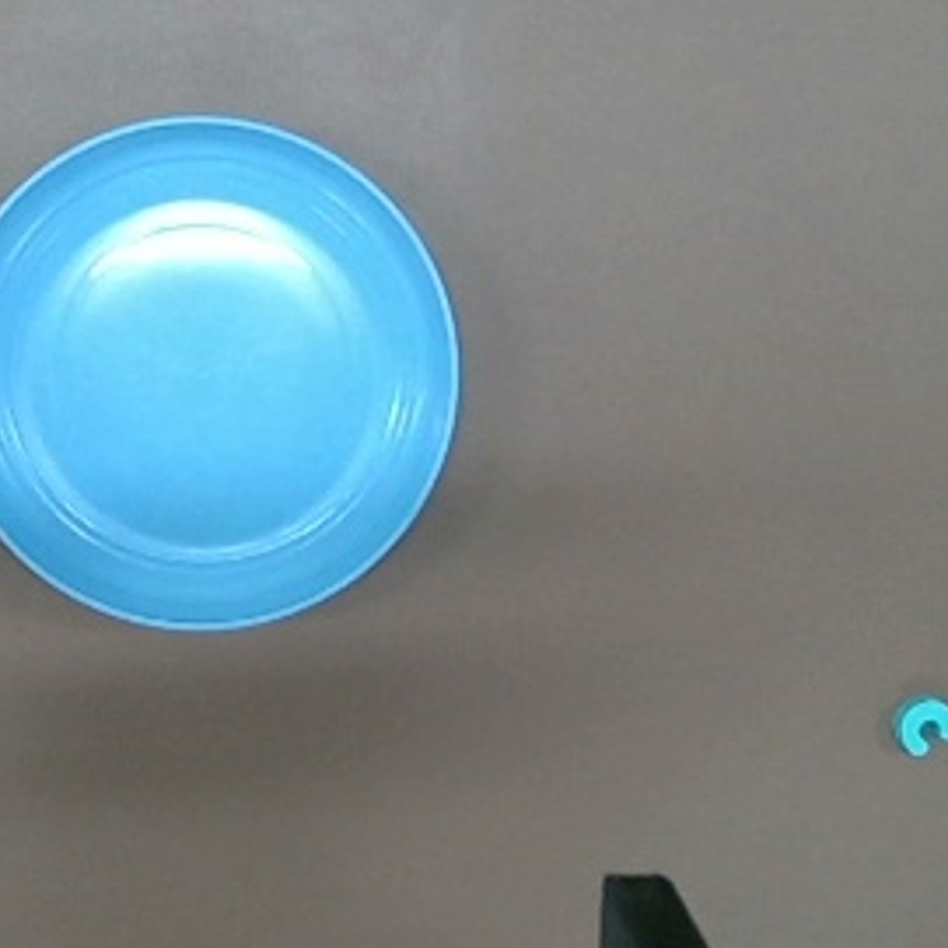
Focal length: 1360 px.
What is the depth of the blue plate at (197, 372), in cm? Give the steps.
True size ≈ 19.9 cm
Opposite edges: (85, 604), (314, 144)
Apparent size = √((314 − 85)² + (604 − 144)²) = 514 px
Distance from the camera = focal length × true size ÷ apparent size = 1360 × 19.9 ÷ 514 = 52.7 cm
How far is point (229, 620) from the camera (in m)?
0.534
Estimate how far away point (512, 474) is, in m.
0.552
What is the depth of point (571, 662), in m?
0.562
